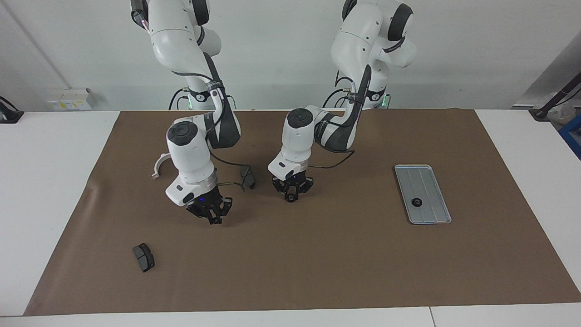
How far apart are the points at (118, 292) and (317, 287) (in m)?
0.572
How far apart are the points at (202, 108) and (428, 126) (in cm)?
103.1
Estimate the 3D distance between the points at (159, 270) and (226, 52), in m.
1.313
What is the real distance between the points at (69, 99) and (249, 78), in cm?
119.8
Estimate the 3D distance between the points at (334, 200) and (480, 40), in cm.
150.1
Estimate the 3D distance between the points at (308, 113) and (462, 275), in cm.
67.9
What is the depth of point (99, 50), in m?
1.627
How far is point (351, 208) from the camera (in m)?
0.968
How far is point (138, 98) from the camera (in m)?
1.940
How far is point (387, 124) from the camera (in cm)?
120.3
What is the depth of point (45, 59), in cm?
165.8
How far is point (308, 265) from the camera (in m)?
0.853
